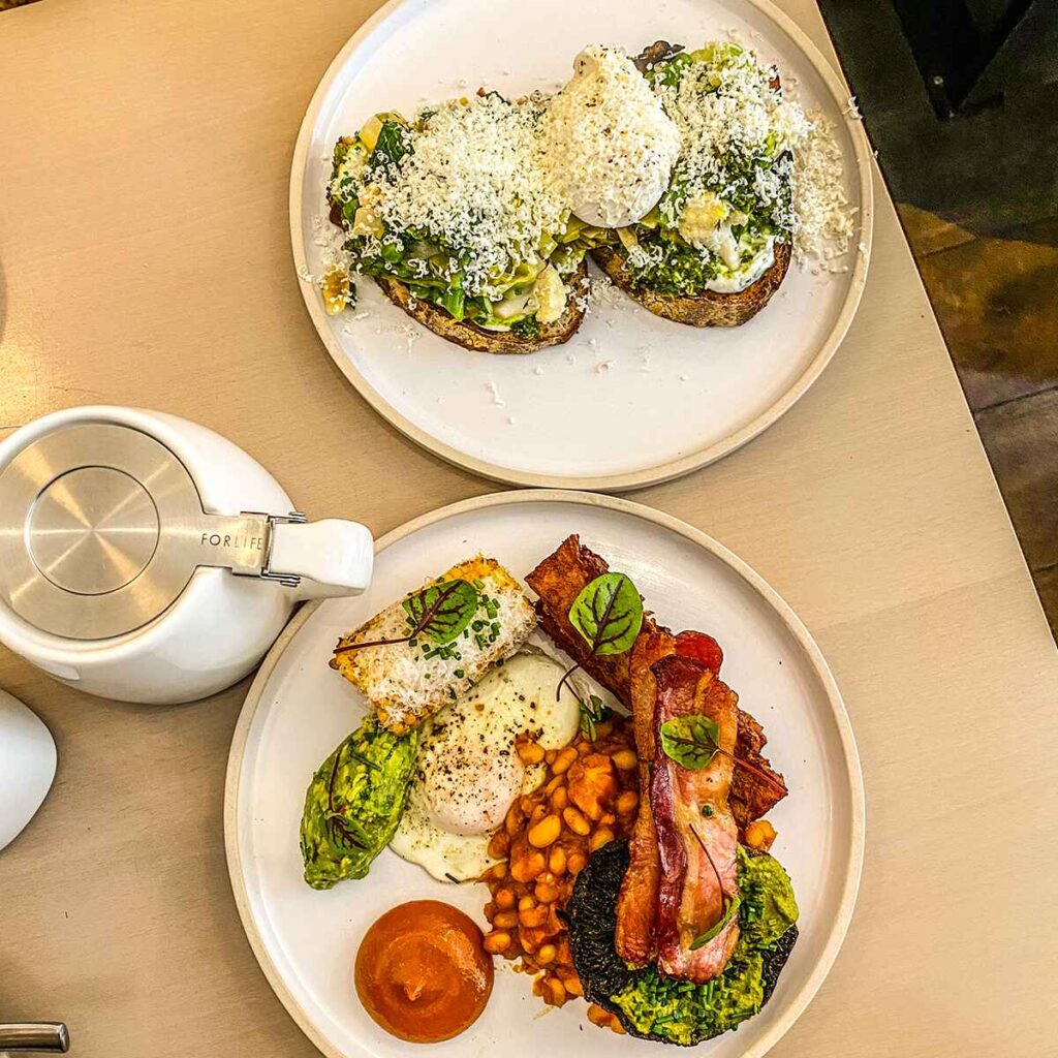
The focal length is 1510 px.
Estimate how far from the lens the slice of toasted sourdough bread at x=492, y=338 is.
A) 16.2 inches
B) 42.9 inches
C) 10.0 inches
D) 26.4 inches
D
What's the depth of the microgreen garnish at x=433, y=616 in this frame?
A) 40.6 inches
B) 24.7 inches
B
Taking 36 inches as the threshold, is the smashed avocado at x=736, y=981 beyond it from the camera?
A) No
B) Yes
A
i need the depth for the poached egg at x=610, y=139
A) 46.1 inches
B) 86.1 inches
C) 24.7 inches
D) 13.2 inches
C
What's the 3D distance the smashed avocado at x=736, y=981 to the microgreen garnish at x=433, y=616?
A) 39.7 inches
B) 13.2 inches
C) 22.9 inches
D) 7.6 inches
D
